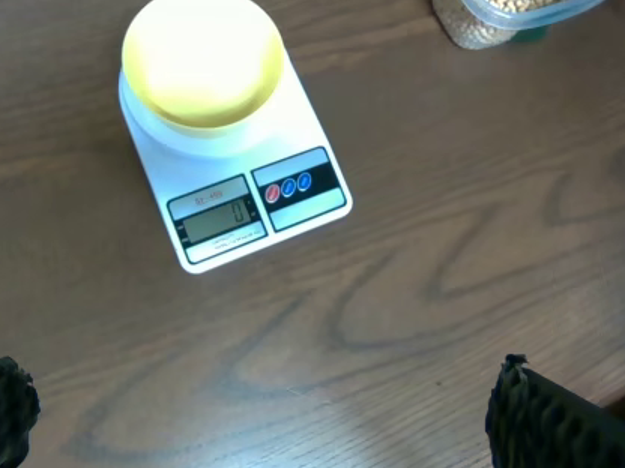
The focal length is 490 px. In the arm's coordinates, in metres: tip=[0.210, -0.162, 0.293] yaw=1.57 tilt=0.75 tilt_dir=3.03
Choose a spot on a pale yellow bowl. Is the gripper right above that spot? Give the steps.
Pale yellow bowl: at (200, 42)
Spot straight below the gripper: (222, 374)
Gap right in the image ~ -0.029 m
Gap up in the image ~ 0.258 m
Image right, in the arm's axes = (cos(yaw), sin(yaw)) = (cos(1.57), sin(1.57)) = (0.001, 1.000)
Image up, in the arm's axes = (-sin(yaw), cos(yaw)) = (-1.000, 0.001)
Move = gap right * image right + gap up * image up = -0.029 * (0.001, 1.000) + 0.258 * (-1.000, 0.001) = (-0.258, -0.029) m
New position = tip + move = (0.210, -0.162) + (-0.258, -0.029) = (-0.048, -0.191) m
Distance to move = sqrt((-0.258)**2 + (-0.029)**2) = 0.260 m
Lined up (within 0.02 m)? 0.260 >= 0.02, so no
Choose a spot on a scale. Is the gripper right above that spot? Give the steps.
Scale: at (248, 185)
Spot straight below the gripper: (222, 374)
Gap right in the image ~ 0.015 m
Gap up in the image ~ 0.150 m
Image right, in the arm's axes = (cos(yaw), sin(yaw)) = (cos(1.57), sin(1.57)) = (0.001, 1.000)
Image up, in the arm's axes = (-sin(yaw), cos(yaw)) = (-1.000, 0.001)
Move = gap right * image right + gap up * image up = 0.015 * (0.001, 1.000) + 0.150 * (-1.000, 0.001) = (-0.150, 0.015) m
New position = tip + move = (0.210, -0.162) + (-0.150, 0.015) = (0.060, -0.147) m
Distance to move = sqrt((-0.150)**2 + 0.015**2) = 0.151 m
Lined up (within 0.02 m)? 0.151 >= 0.02, so no
